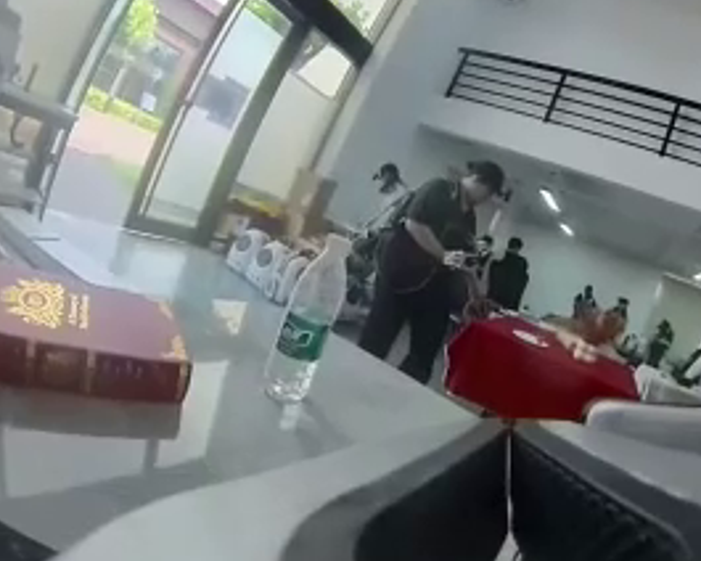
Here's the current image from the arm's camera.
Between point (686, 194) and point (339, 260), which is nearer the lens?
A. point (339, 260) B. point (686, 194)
A.

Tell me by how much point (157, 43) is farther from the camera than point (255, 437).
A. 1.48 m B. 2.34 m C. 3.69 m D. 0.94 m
B.

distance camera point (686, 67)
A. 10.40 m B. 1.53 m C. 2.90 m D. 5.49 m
C.

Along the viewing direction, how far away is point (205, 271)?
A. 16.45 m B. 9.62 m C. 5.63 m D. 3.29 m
D.

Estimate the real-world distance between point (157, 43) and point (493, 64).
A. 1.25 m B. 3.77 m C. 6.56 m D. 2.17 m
B.

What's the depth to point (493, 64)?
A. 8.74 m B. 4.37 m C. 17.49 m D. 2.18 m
B.

